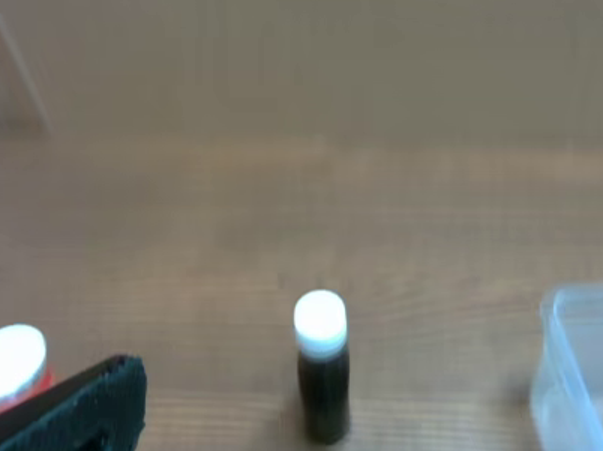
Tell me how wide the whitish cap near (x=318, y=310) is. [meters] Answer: 0.029 m
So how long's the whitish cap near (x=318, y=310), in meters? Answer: 0.041 m
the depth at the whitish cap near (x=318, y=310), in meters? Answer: 0.281 m
